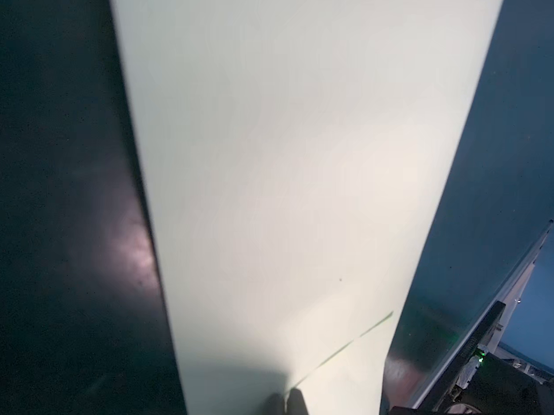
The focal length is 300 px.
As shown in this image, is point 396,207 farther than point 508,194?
No

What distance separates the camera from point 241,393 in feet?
0.263

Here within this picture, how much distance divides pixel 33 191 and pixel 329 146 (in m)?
0.051

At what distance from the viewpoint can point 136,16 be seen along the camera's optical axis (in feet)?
0.126

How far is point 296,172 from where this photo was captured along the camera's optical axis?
0.063 m

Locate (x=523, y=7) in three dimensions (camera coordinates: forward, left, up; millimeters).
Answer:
(101, -83, 63)

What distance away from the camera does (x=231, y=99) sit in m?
0.049

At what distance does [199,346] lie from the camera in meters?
0.064

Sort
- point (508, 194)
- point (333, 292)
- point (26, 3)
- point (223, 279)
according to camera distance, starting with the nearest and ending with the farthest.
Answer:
1. point (26, 3)
2. point (223, 279)
3. point (333, 292)
4. point (508, 194)

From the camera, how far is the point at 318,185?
0.069 metres

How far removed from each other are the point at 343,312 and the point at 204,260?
0.062m

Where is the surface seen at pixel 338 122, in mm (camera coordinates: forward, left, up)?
(64, -13, 17)

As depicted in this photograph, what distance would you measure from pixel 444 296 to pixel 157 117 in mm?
201

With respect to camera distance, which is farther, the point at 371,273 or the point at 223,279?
the point at 371,273

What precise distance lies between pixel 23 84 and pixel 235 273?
4.4cm

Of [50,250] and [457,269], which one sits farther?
[457,269]

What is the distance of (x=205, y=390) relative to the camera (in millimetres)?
70

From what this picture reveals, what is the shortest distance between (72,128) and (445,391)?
0.366m

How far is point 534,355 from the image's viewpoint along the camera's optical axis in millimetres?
530

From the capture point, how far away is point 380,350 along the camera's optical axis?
13.9 centimetres

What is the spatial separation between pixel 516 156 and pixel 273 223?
191mm

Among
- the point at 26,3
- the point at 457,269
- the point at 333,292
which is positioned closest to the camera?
the point at 26,3

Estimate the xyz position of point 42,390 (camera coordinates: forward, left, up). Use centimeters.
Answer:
(4.6, 3.6, -2.7)
